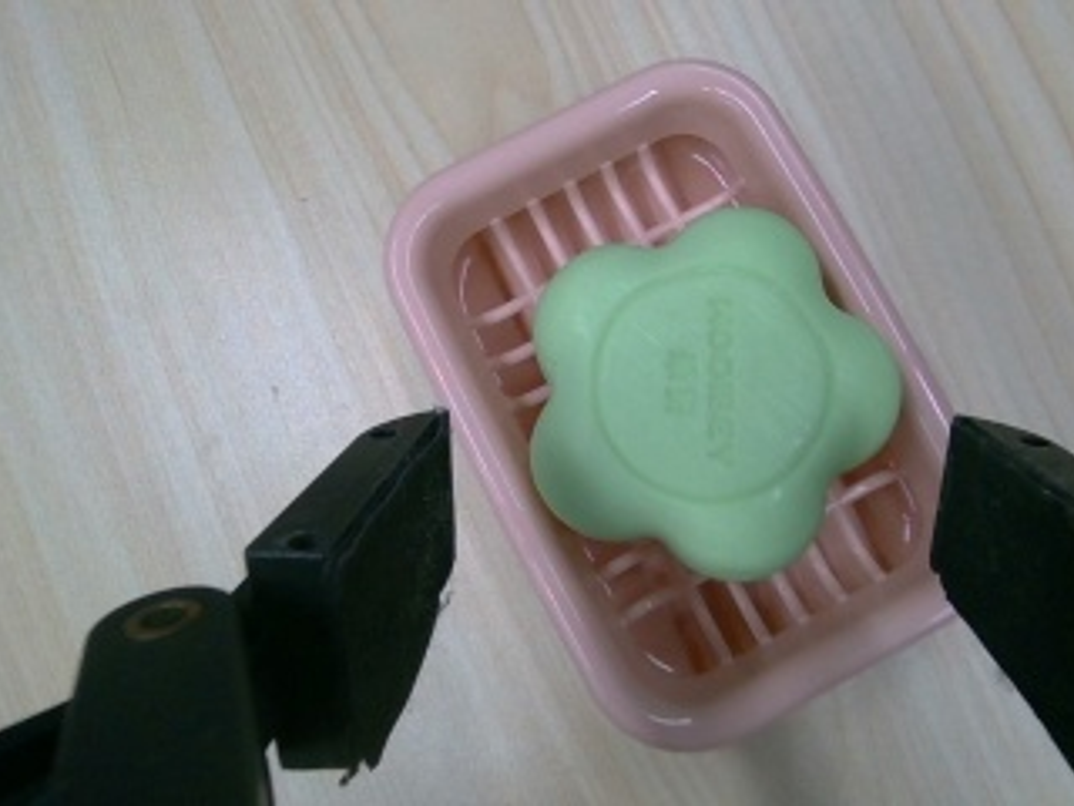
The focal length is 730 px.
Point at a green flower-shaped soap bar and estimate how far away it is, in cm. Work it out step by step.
Pixel: (726, 387)
Endpoints: (590, 532), (807, 242)
Size in the image = √((807 − 590)² + (532 − 242)²) = 362 px
Real size ≈ 6.1 cm
Depth = focal length × real size / size in the image = 730 × 6.1 / 362 = 12.3 cm
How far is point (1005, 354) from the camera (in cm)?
17.1
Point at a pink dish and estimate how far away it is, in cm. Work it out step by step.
Pixel: (706, 653)
Endpoints: (544, 122), (838, 681)
Size in the image = √((838 − 544)² + (681 − 122)²) = 632 px
Real size ≈ 12.0 cm
Depth = focal length × real size / size in the image = 730 × 12.0 / 632 = 13.9 cm
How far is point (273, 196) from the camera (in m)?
0.177
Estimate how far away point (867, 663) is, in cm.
13.5
